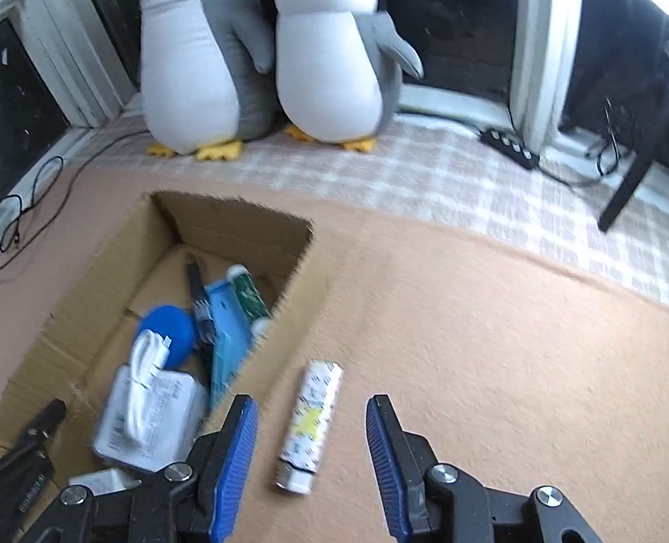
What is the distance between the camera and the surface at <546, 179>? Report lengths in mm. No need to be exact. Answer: about 313 mm
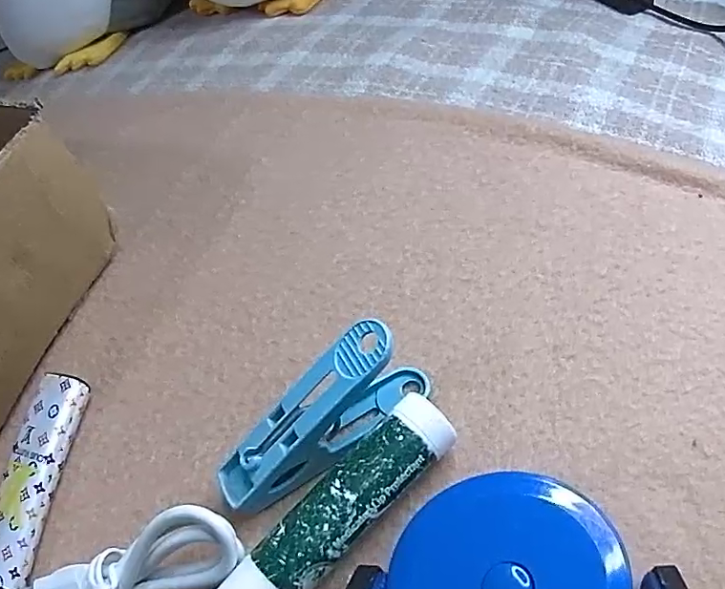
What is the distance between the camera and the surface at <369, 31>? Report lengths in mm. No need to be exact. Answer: about 275 mm
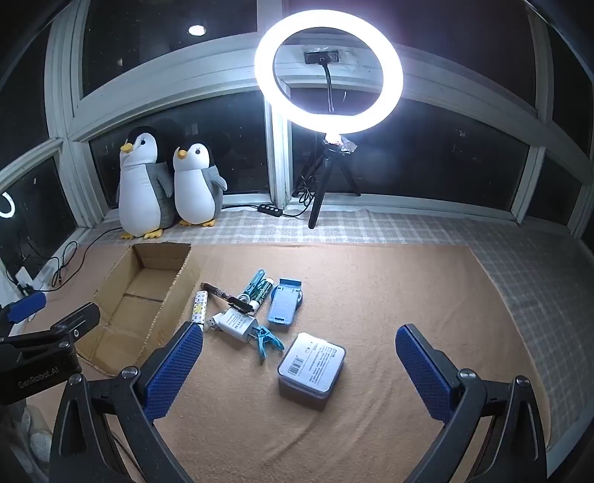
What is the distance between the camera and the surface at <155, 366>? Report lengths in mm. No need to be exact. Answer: about 70 mm
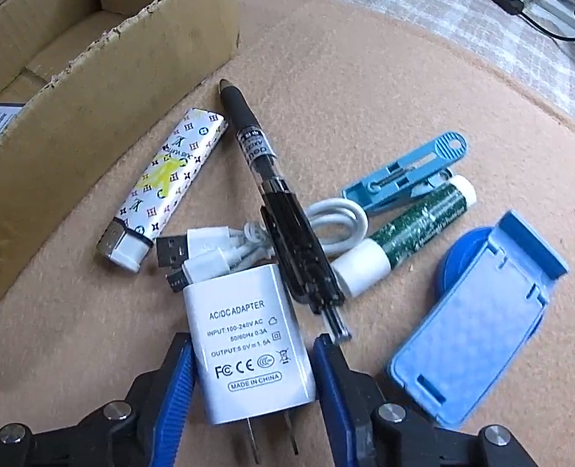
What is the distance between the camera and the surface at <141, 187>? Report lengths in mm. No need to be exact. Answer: about 145 mm
